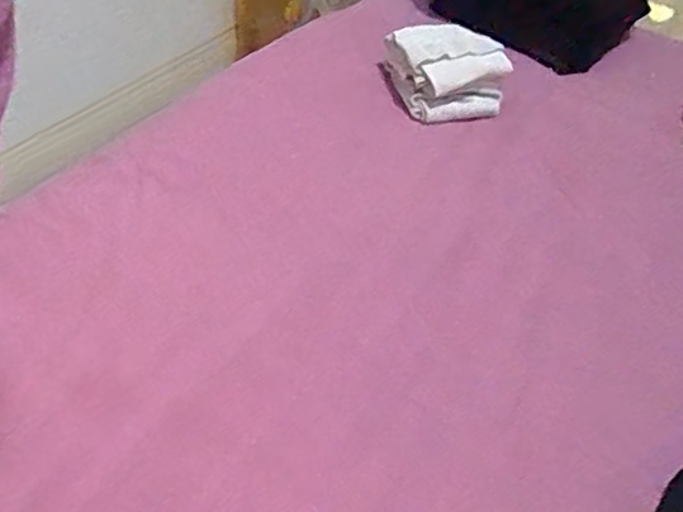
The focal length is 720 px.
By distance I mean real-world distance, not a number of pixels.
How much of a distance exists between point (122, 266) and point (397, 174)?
11.35 inches

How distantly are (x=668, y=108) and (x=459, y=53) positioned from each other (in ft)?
0.889

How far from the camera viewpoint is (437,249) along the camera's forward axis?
0.604 m

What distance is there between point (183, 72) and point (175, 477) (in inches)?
63.30

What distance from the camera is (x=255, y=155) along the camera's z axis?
2.290ft

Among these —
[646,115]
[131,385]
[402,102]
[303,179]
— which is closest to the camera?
[131,385]

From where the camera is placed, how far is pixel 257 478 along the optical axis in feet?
1.296

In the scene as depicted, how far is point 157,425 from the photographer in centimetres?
41.2

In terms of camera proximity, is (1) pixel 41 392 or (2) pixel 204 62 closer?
(1) pixel 41 392

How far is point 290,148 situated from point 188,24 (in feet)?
4.244

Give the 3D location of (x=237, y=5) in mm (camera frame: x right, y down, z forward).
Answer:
(-265, -639, 1871)

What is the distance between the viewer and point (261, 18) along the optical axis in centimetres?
185.8

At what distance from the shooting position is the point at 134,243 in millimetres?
536

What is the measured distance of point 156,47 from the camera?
187.1 centimetres

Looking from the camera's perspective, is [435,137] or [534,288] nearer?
[534,288]

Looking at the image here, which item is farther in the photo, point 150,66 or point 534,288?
point 150,66

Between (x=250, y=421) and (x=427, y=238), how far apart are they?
258 millimetres

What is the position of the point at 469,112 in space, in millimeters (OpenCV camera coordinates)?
(133, -150, 753)

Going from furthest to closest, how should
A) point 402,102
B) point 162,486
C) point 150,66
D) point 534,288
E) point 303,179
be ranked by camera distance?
point 150,66 → point 402,102 → point 303,179 → point 534,288 → point 162,486

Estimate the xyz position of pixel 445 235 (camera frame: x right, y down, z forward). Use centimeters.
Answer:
(9.0, -1.8, 62.6)

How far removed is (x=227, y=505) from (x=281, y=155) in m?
0.397

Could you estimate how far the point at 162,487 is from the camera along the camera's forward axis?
389 mm

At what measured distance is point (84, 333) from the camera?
0.456 m
